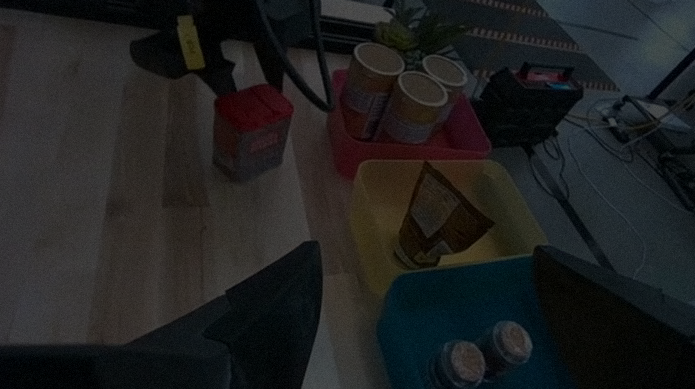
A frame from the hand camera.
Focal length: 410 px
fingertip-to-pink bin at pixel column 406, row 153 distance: 35.8 cm
